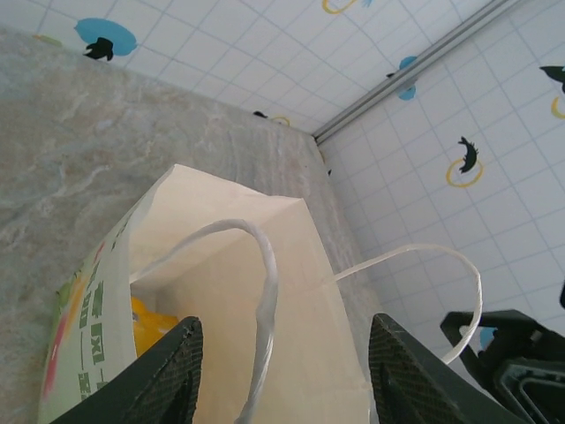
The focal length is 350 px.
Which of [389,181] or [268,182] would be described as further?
[389,181]

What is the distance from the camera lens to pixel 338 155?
1.016 m

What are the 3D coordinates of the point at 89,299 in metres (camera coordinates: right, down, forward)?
(-0.114, 0.051, 0.205)

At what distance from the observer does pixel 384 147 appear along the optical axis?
928mm

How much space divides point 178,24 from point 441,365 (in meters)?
0.632

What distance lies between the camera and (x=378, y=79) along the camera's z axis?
2.918ft

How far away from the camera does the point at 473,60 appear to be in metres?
0.795

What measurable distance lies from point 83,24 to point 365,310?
2.471ft

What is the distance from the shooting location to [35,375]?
0.320 meters

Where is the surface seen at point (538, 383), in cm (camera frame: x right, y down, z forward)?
(15.0, 9.9, 19.9)

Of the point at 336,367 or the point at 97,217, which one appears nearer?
the point at 336,367

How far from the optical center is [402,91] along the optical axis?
899mm

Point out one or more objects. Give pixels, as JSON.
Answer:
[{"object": "thin white handle", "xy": [270, 283]}]

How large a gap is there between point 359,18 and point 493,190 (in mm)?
467

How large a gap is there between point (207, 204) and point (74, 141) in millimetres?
316

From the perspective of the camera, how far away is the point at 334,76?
81.9cm

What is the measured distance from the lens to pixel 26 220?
372 mm

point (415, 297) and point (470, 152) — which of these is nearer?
point (470, 152)
